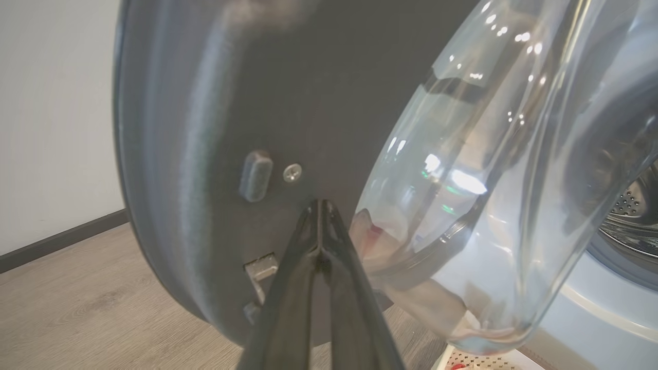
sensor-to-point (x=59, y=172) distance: 61 cm
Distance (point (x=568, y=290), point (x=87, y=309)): 94 cm
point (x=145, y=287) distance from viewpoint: 58 cm
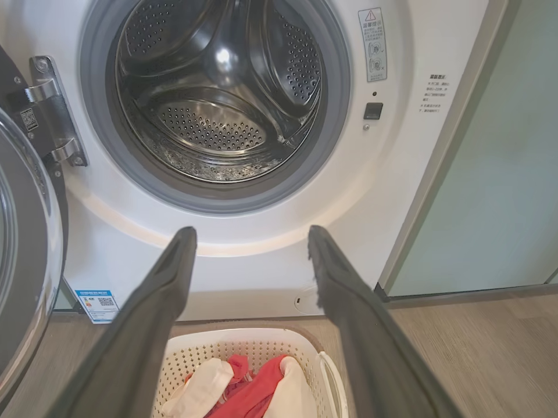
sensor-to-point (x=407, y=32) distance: 32 cm
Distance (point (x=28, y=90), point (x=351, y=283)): 38 cm
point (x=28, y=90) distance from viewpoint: 28 cm
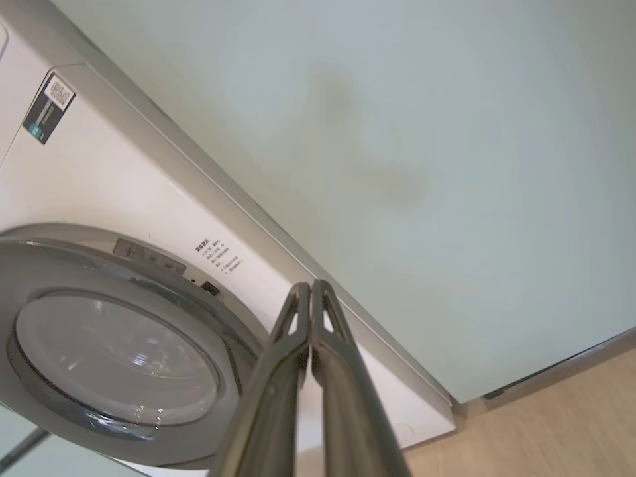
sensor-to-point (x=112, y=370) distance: 50 cm
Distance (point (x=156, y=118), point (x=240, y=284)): 19 cm
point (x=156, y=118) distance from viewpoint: 28 cm
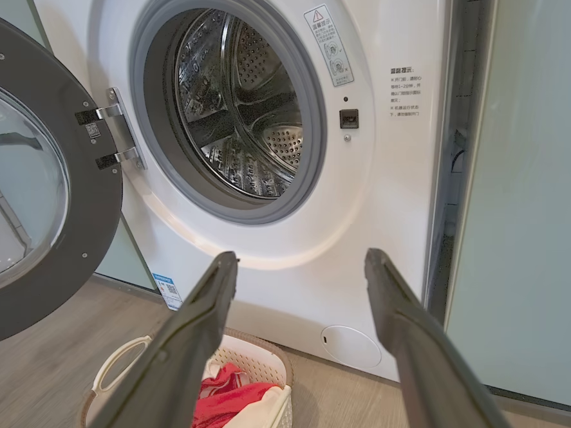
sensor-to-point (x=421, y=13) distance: 27 cm
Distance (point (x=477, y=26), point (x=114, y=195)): 57 cm
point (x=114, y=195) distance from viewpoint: 56 cm
